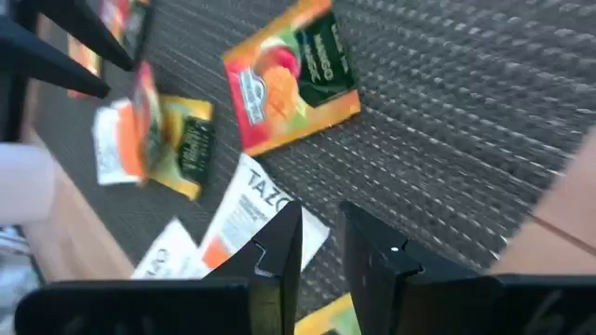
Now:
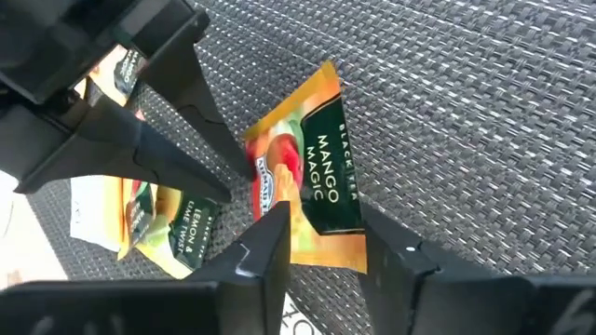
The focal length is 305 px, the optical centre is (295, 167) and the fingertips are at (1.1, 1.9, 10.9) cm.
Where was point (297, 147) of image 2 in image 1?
[292, 50]
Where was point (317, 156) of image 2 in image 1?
[313, 50]
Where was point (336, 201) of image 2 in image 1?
[330, 77]
